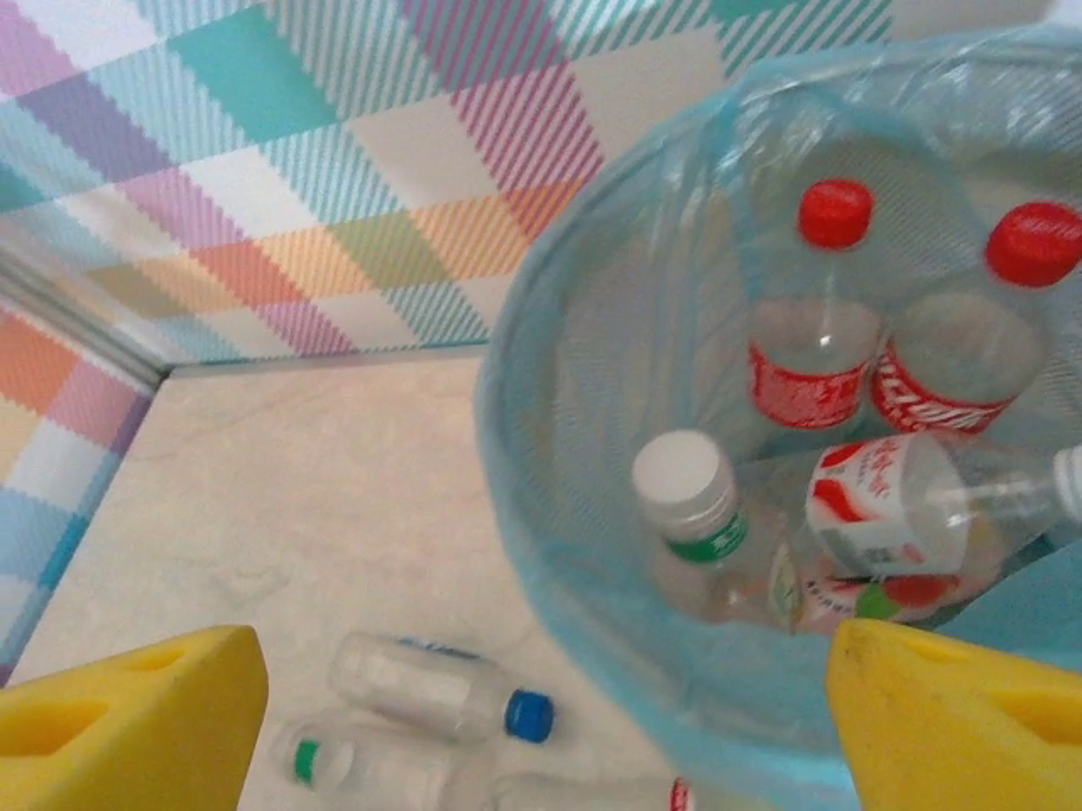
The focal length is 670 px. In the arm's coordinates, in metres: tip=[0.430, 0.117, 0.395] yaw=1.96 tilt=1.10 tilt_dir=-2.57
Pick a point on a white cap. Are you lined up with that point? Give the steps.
White cap: at (682, 473)
Spot straight below the gripper: (673, 751)
Error right in the picture: about 0.006 m
Error up in the picture: about 0.108 m
Picture right, in the arm's axes = (cos(yaw), sin(yaw)) = (cos(1.96), sin(1.96)) = (-0.379, 0.925)
Picture up, in the arm's axes = (-sin(yaw), cos(yaw)) = (-0.925, -0.379)
Move = error right * picture right + error up * picture up = 0.006 * (-0.379, 0.925) + 0.108 * (-0.925, -0.379) = (-0.102, -0.035) m
Goal = tip + move = (0.430, 0.117) + (-0.102, -0.035) = (0.328, 0.082) m
Length of the move = sqrt((-0.102)^2 + (-0.035)^2) = 0.108 m
Lined up (within 0.02 m)? 0.108 >= 0.02, so no
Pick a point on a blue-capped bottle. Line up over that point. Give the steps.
Blue-capped bottle: at (448, 691)
Spot straight below the gripper: (673, 751)
Error right in the picture: about -0.186 m
Error up in the picture: about 0.074 m
Picture right, in the arm's axes = (cos(yaw), sin(yaw)) = (cos(1.96), sin(1.96)) = (-0.379, 0.925)
Picture up, in the arm's axes = (-sin(yaw), cos(yaw)) = (-0.925, -0.379)
Move = error right * picture right + error up * picture up = -0.186 * (-0.379, 0.925) + 0.074 * (-0.925, -0.379) = (0.002, -0.200) m
Goal = tip + move = (0.430, 0.117) + (0.002, -0.200) = (0.432, -0.083) m
Length of the move = sqrt(0.002^2 + (-0.200)^2) = 0.200 m
Lined up before the move (within 0.02 m)? 0.200 >= 0.02, so no
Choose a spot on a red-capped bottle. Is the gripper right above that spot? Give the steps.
Red-capped bottle: at (967, 347)
Spot straight below the gripper: (673, 751)
Error right in the picture: about 0.134 m
Error up in the picture: about 0.162 m
Picture right, in the arm's axes = (cos(yaw), sin(yaw)) = (cos(1.96), sin(1.96)) = (-0.379, 0.925)
Picture up, in the arm's axes = (-sin(yaw), cos(yaw)) = (-0.925, -0.379)
Move = error right * picture right + error up * picture up = 0.134 * (-0.379, 0.925) + 0.162 * (-0.925, -0.379) = (-0.201, 0.063) m
Goal = tip + move = (0.430, 0.117) + (-0.201, 0.063) = (0.229, 0.180) m
Length of the move = sqrt((-0.201)^2 + 0.063^2) = 0.211 m
Lined up (within 0.02 m)? 0.211 >= 0.02, so no
